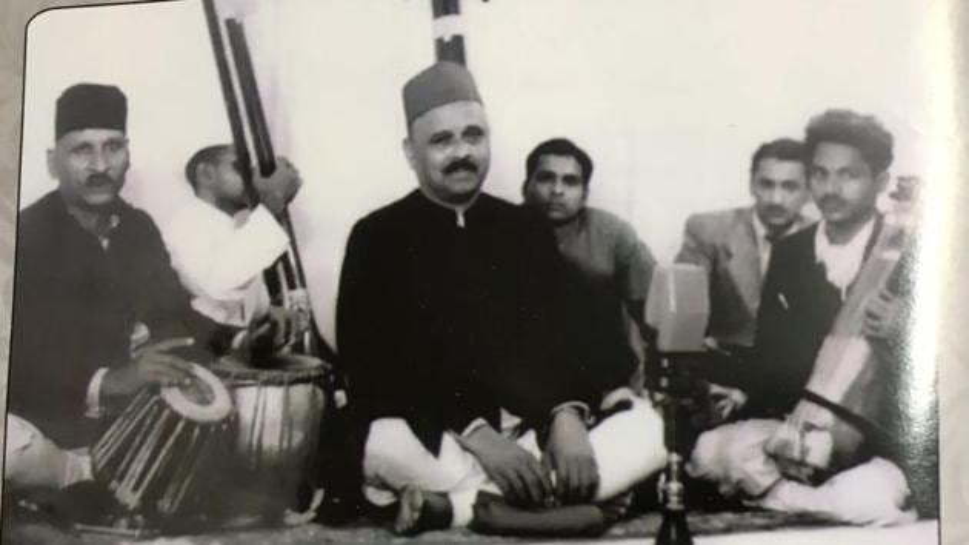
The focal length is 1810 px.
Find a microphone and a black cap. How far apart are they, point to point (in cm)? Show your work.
Microphone: pixel (679, 307), depth ≈ 371.5 cm
Black cap: pixel (89, 108), depth ≈ 393.4 cm
Gap across the image ≈ 132.7 cm
Depth gap = 393.4 − 371.5 = 21.9 cm
Distance = √(gap across the image² + depth gap²) = √(132.7² + 21.9²) = 134.5 cm
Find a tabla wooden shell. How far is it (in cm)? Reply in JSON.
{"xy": [165, 445], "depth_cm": 380.0}
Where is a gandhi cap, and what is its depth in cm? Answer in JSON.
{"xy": [437, 88], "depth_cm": 382.8}
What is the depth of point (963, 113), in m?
3.700
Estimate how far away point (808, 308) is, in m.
3.675
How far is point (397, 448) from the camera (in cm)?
373.5
